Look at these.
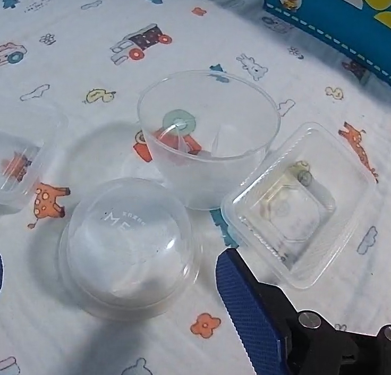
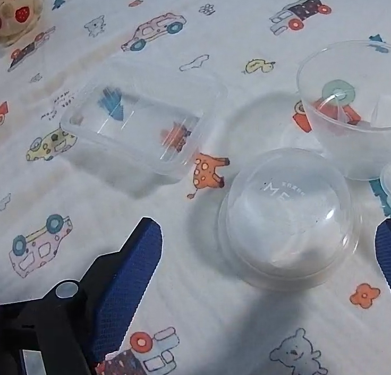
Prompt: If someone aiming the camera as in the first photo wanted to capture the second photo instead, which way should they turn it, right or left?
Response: left

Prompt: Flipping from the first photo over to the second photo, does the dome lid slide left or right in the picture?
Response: right

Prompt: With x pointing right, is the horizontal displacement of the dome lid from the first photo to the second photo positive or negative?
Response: positive

